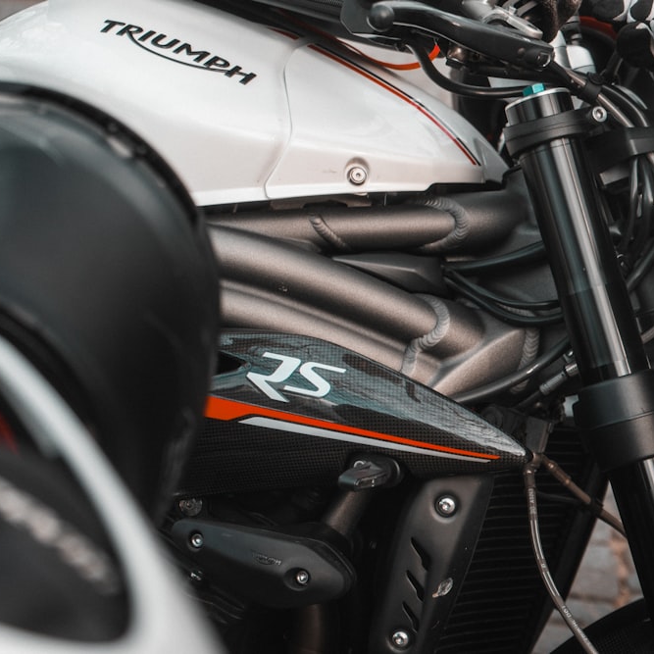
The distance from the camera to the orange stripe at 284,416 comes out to 1.29 metres.
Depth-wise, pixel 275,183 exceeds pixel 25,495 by 0.51 metres.
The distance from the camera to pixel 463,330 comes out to 1.38 metres.
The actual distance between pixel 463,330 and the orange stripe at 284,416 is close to 0.18 metres.
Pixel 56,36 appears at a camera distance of 1.37 metres.
